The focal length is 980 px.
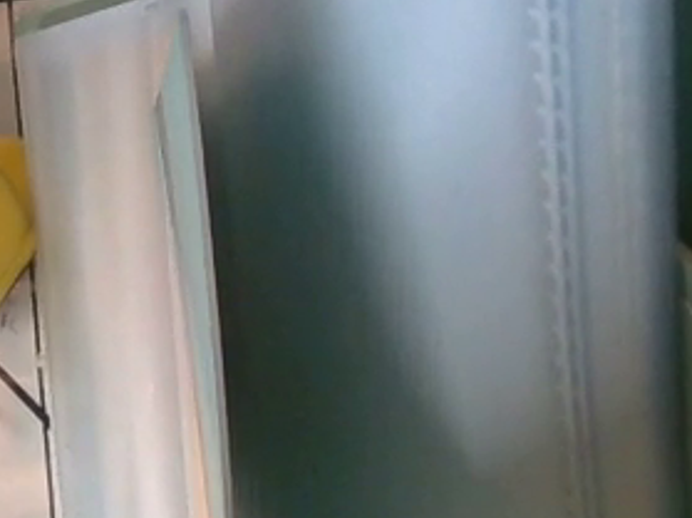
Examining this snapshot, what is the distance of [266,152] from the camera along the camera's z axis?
107 mm

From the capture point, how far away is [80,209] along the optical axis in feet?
0.524

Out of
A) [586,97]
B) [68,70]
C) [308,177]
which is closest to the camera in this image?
[586,97]

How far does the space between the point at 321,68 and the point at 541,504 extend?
0.045 meters

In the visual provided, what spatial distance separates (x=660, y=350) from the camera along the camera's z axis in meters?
0.068

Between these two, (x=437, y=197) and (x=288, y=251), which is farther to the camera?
(x=288, y=251)

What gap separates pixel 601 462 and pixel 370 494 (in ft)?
0.102

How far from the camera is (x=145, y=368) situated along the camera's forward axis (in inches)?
5.56

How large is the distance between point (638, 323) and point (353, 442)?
1.52 inches

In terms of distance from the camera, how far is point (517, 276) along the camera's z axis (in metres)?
0.076

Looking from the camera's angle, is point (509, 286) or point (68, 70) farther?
point (68, 70)

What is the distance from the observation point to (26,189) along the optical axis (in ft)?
0.624

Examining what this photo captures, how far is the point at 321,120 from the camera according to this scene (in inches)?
3.80

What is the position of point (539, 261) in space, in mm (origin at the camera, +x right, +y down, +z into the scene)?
(14, 0, 74)

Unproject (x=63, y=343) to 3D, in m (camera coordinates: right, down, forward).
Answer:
(-0.053, 0.016, 0.179)

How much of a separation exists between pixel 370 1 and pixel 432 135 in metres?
0.014

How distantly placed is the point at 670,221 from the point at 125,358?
9.9 centimetres

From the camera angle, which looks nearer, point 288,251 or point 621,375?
point 621,375

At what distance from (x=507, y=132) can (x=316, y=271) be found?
0.106 ft

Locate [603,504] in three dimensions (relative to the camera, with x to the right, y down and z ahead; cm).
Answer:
(1.8, 1.8, 7.2)

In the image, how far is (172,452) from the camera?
0.135m

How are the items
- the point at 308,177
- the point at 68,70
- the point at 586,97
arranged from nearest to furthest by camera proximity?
the point at 586,97 < the point at 308,177 < the point at 68,70

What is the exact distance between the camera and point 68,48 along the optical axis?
0.161 meters
